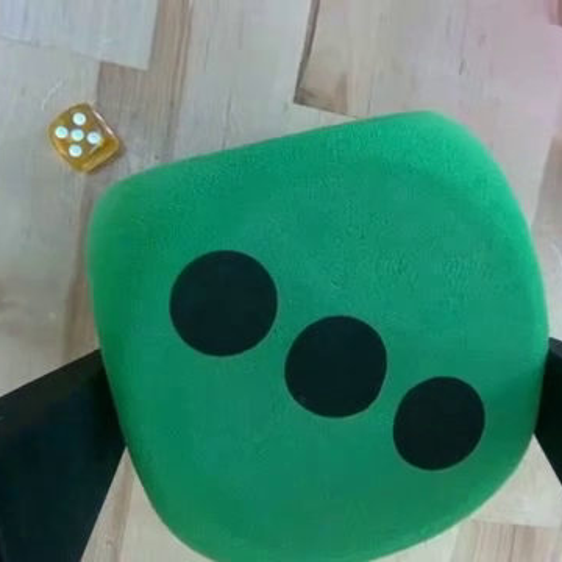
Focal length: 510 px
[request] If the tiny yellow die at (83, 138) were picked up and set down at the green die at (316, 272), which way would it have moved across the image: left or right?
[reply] right
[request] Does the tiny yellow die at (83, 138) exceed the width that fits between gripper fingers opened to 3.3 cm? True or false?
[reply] false
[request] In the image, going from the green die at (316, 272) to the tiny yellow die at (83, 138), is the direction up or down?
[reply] up
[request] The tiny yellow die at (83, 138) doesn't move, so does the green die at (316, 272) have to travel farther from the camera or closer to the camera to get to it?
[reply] farther
